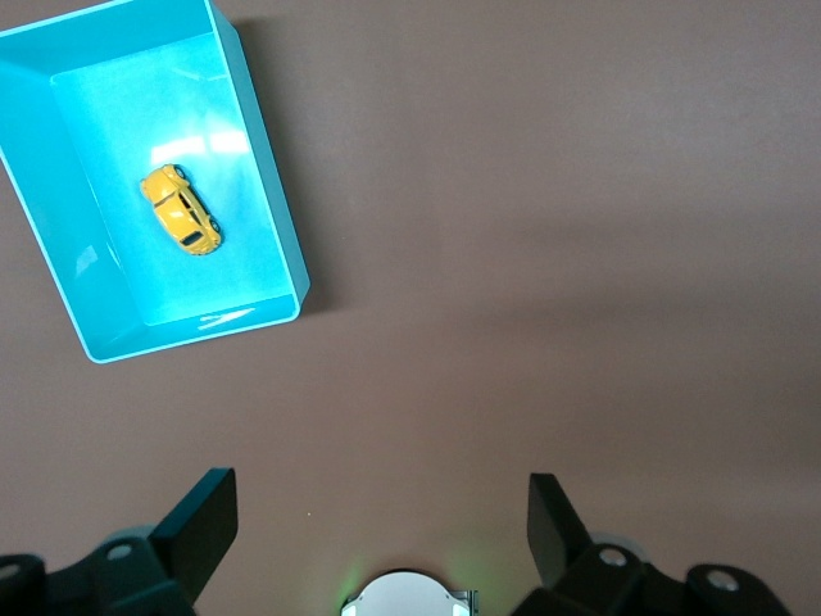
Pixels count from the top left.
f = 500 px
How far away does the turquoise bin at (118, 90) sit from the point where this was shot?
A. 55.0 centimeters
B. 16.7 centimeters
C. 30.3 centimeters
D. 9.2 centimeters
A
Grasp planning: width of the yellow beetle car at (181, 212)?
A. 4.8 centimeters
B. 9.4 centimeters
A
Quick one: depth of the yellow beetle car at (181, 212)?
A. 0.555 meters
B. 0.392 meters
A
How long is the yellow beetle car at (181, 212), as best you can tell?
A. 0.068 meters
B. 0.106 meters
B
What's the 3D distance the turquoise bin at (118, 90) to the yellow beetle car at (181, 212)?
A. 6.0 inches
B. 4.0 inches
A
